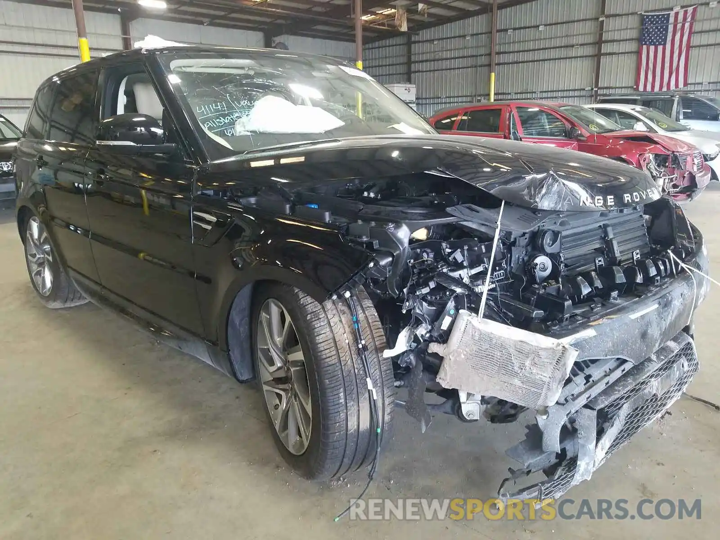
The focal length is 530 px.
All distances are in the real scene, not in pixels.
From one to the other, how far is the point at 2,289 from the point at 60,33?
13.3 metres

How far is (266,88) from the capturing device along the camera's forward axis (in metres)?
2.49

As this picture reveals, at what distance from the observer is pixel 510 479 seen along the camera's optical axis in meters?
1.79

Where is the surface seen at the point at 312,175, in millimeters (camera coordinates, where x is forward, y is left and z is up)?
(1818, 164, 326)

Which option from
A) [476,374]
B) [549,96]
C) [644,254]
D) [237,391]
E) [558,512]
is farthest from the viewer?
[549,96]

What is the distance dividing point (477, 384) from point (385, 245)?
51 centimetres

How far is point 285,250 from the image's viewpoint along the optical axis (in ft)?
5.80

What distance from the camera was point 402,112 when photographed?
3.04 metres

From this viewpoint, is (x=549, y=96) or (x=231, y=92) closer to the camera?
(x=231, y=92)

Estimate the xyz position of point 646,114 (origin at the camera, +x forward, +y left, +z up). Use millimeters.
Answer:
(9398, -5122, 2789)

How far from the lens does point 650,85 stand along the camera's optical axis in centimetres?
1542

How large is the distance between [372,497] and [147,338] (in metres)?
2.08

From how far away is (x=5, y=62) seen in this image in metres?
13.9

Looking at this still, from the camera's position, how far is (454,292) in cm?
174

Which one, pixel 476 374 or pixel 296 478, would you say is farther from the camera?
pixel 296 478

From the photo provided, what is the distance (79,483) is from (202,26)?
18.8 m

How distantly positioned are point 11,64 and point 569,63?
53.7 ft

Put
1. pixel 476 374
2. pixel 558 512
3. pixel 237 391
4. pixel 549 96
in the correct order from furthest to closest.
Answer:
1. pixel 549 96
2. pixel 237 391
3. pixel 558 512
4. pixel 476 374

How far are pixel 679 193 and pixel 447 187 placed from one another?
7288 millimetres

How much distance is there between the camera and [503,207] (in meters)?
1.73

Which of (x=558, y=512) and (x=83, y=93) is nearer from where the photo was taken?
(x=558, y=512)

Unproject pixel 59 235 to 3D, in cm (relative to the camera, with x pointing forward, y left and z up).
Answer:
(337, 193, 22)

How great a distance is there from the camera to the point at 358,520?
1.86m
